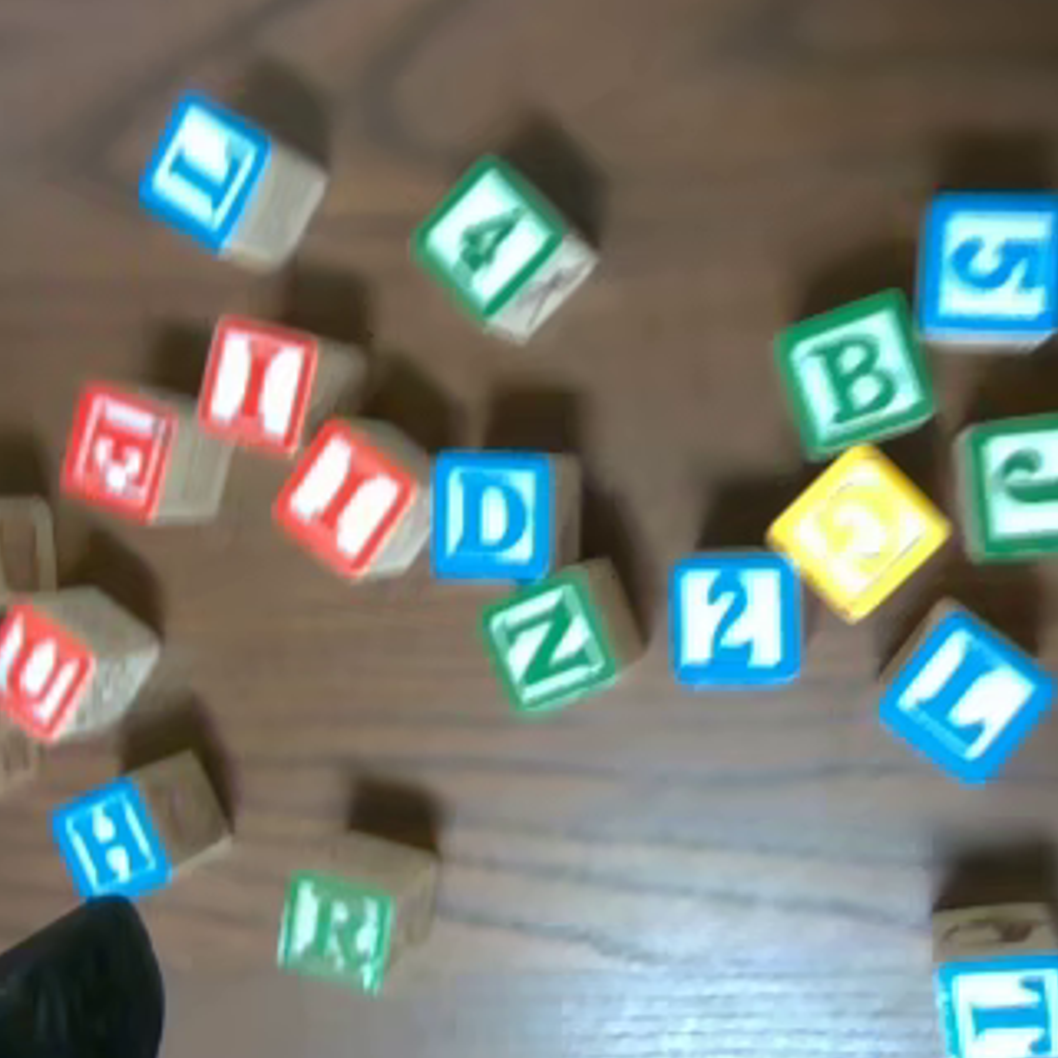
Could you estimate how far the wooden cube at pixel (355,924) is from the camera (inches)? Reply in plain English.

The distance between the lens and the wooden cube at pixel (355,924) is 11.1 in.

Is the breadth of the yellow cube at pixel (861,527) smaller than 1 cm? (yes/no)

no

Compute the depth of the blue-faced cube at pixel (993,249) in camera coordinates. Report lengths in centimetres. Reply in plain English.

The camera sees the blue-faced cube at pixel (993,249) at a depth of 23.7 cm.

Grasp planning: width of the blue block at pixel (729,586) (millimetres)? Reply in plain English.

The blue block at pixel (729,586) measures 31 mm across.

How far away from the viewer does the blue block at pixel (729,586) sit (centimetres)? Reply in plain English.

The blue block at pixel (729,586) is at a depth of 25.5 cm.

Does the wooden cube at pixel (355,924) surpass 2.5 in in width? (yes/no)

no

